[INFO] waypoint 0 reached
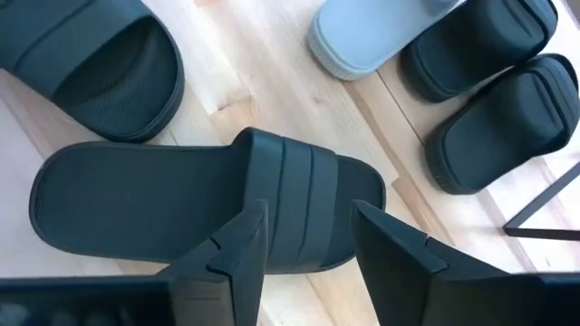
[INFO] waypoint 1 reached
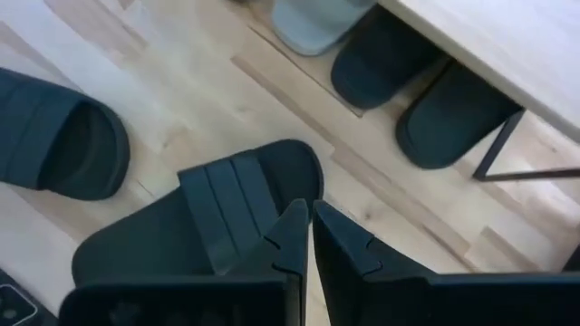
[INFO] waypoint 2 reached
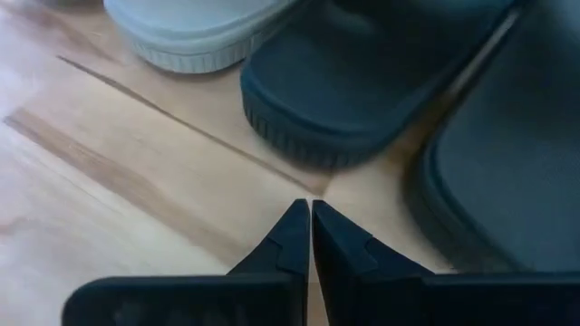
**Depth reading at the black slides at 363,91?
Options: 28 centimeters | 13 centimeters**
13 centimeters

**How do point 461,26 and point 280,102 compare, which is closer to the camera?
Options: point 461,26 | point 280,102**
point 280,102

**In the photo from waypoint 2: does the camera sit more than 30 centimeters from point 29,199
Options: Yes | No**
No

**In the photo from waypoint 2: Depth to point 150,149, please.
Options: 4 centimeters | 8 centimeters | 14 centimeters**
14 centimeters

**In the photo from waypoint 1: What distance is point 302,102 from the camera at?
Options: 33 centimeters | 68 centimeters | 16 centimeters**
33 centimeters

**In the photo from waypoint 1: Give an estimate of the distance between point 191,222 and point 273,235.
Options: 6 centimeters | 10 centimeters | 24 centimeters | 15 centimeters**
24 centimeters

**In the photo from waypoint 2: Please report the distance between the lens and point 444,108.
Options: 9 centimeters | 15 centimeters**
15 centimeters

